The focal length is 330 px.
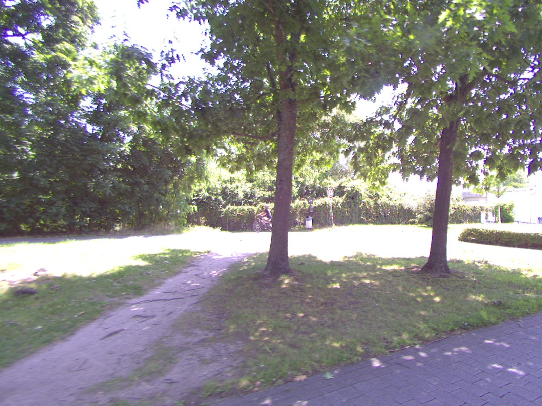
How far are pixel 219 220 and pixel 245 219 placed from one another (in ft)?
6.88

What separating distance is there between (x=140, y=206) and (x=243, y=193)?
9.83 metres

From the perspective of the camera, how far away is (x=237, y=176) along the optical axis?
2569 cm

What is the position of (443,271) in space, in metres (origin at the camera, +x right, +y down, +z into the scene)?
(3.67, 1.41, 6.84)

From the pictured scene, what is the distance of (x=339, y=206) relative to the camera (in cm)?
2207

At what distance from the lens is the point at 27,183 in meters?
13.6

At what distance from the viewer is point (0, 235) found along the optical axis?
13.3m

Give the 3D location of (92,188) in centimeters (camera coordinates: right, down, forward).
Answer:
(-705, -56, 1381)

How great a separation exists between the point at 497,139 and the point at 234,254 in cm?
716

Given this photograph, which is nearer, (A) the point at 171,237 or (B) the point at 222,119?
(B) the point at 222,119

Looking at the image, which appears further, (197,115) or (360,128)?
(360,128)

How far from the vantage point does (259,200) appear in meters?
23.8

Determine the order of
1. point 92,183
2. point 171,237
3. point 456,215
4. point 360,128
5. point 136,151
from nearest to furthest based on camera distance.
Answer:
point 360,128, point 171,237, point 92,183, point 136,151, point 456,215

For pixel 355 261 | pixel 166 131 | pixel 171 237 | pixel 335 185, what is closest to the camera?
pixel 166 131

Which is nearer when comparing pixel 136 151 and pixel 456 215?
pixel 136 151

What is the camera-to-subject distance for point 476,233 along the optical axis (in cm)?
1334

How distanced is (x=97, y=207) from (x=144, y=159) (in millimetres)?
2777

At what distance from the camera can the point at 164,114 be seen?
7.24m

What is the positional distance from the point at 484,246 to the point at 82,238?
1399 cm

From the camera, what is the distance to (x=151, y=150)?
50.6ft

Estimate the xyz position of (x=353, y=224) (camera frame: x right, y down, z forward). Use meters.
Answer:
(5.19, 1.31, 20.59)

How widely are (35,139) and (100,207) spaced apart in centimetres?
336

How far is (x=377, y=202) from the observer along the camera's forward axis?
23.6m
